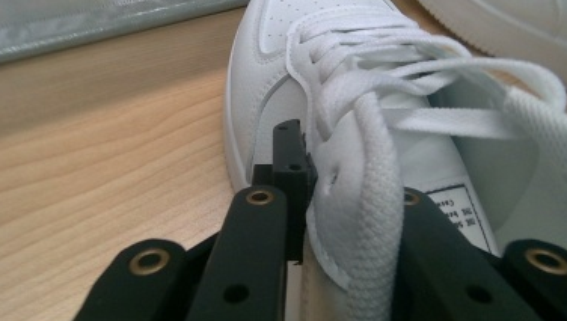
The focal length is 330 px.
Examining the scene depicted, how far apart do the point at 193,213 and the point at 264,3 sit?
113mm

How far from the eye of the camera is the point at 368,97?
94 millimetres

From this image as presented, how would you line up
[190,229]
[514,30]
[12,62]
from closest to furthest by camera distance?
[190,229]
[12,62]
[514,30]

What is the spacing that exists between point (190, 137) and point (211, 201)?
40 millimetres

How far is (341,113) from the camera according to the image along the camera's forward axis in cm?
9.5

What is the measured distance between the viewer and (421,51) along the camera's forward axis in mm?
127

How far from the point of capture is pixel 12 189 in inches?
6.20

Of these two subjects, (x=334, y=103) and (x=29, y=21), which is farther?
(x=29, y=21)

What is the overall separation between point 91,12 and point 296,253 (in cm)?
22.3

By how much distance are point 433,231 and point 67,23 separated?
0.25 meters

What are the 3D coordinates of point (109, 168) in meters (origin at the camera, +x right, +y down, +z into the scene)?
(-0.088, 0.004, 0.168)

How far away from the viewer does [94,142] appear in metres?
0.17

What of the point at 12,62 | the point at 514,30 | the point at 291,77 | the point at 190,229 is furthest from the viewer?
the point at 514,30

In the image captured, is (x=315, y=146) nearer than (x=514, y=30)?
Yes

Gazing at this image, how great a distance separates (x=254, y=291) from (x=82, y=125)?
6.63 inches

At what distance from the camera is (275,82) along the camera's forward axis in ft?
0.45

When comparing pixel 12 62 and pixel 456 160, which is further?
pixel 12 62

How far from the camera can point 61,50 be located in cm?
20.4

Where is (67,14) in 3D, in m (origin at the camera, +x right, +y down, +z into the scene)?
(-0.143, -0.097, 0.216)

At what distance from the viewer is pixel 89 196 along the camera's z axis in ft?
0.52

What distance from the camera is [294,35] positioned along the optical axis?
15.4 cm

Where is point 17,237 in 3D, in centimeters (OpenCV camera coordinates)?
(-11.7, 3.4, 14.7)

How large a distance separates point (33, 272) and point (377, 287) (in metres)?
0.15
